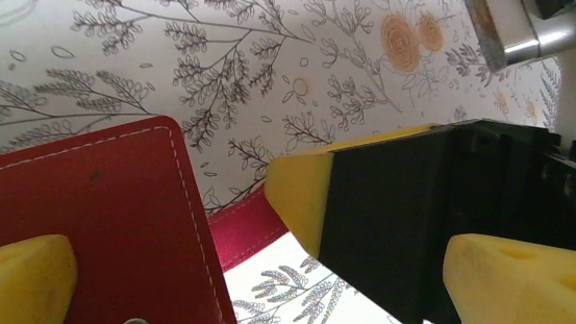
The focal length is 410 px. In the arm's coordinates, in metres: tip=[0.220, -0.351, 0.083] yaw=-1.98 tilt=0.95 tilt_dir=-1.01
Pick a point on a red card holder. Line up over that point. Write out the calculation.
Red card holder: at (114, 190)
Going straight down, the gripper lands at: (223, 247)
Offset right in the picture ~ -0.029 m
Offset up in the picture ~ 0.015 m
Picture right, in the arm's axes = (cos(yaw), sin(yaw)) = (cos(-1.98), sin(-1.98)) = (-0.398, -0.917)
Picture up, in the arm's axes = (-sin(yaw), cos(yaw)) = (0.917, -0.398)
Move = offset right * picture right + offset up * picture up = -0.029 * (-0.398, -0.917) + 0.015 * (0.917, -0.398) = (0.025, 0.021) m
New position = tip + move = (0.220, -0.351) + (0.025, 0.021) = (0.245, -0.330) m
Distance to move = sqrt(0.025**2 + 0.021**2) = 0.033 m
Lined up before the move (within 0.02 m)? 0.033 >= 0.02, so no
